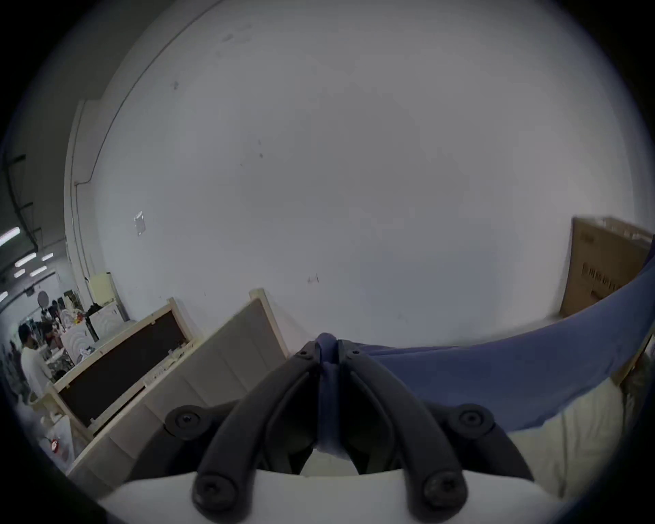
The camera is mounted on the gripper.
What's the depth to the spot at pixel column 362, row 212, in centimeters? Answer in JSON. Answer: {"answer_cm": 64.8}
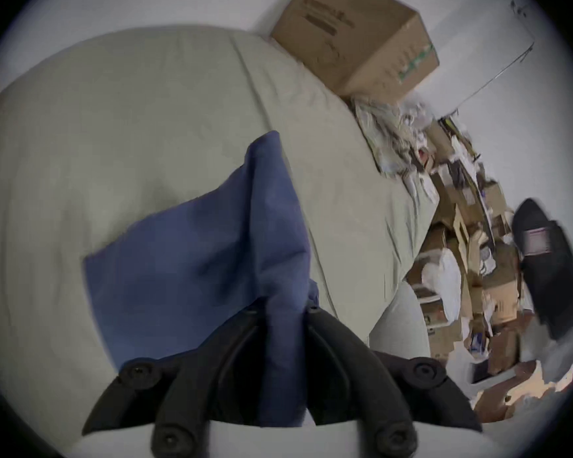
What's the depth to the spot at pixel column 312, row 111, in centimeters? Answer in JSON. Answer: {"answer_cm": 42.1}
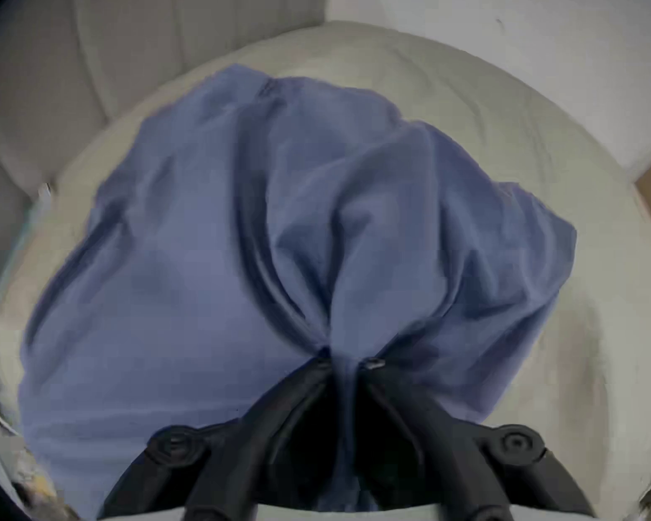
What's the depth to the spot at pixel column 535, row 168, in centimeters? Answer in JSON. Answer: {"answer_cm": 19.0}
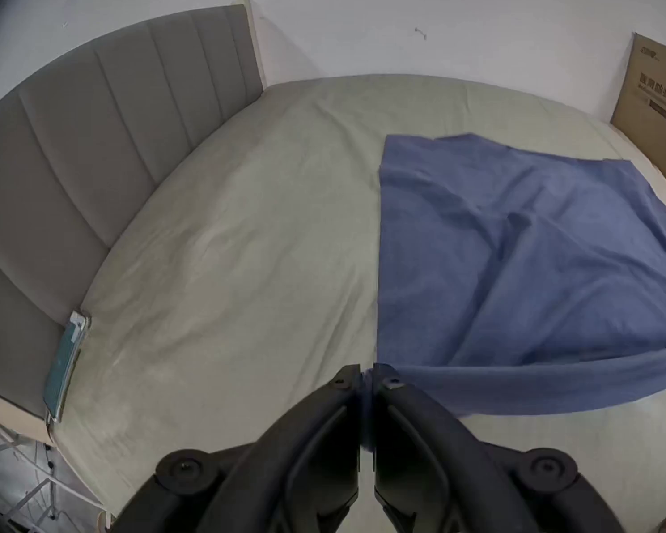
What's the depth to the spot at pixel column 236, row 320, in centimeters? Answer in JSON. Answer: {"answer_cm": 23.2}
